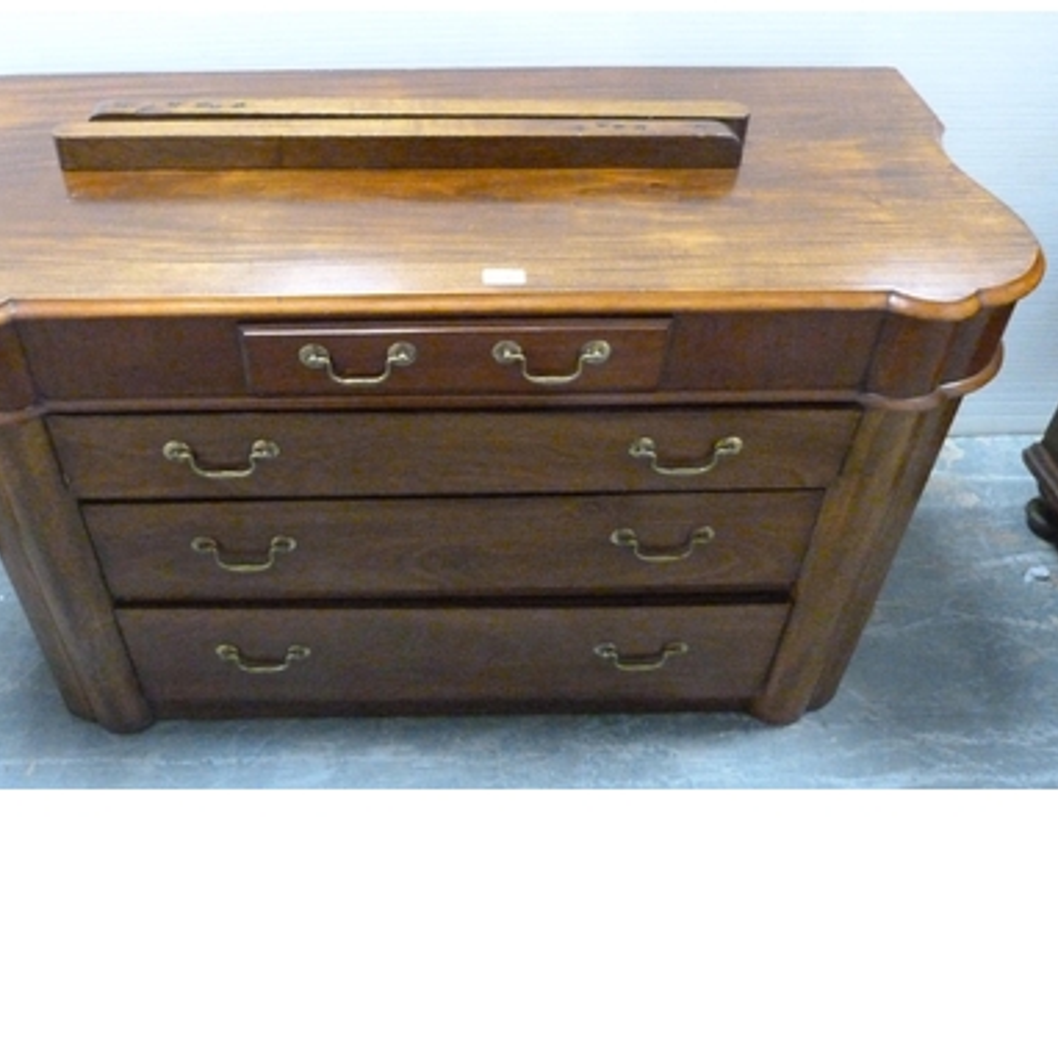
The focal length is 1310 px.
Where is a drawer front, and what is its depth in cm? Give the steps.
Pixel: (450, 452)
Opposite edges: (62, 458), (848, 441)
Apparent span = √((848 − 62)² + (458 − 441)²) = 786 px
Physical span ≈ 88.3 cm
Depth = focal length × physical span / apparent span = 1310 × 88.3 / 786 = 147.2 cm
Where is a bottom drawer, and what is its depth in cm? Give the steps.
Pixel: (452, 660)
Opposite edges: (137, 660), (774, 649)
Apparent span = √((774 − 137)² + (660 − 649)²) = 637 px
Physical span ≈ 84.6 cm
Depth = focal length × physical span / apparent span = 1310 × 84.6 / 637 = 174.0 cm
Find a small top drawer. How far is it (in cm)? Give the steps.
Pixel: (452, 358)
Opposite edges: (247, 358), (663, 358)
Apparent span = 663 − 247 = 416 px
Physical span ≈ 43.1 cm
Depth = focal length × physical span / apparent span = 1310 × 43.1 / 416 = 135.7 cm
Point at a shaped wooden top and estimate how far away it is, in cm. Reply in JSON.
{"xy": [455, 228], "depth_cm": 141.4}
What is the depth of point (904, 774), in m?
1.836
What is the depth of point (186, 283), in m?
1.342
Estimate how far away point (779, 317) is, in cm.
133.8
